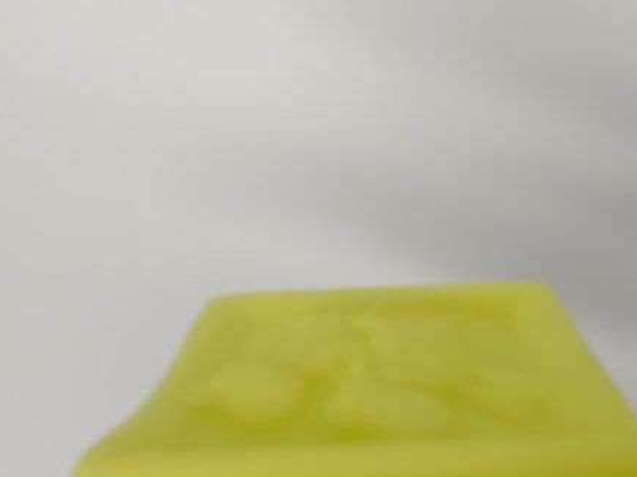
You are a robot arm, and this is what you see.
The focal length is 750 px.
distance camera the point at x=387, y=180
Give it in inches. 14.2in
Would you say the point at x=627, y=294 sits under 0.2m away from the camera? No
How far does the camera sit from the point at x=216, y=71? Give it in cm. 35.8cm
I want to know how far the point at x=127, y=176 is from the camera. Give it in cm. 37.3cm
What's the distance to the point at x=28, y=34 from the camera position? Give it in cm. 36.2cm
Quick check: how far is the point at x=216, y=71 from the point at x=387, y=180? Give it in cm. 9.4cm
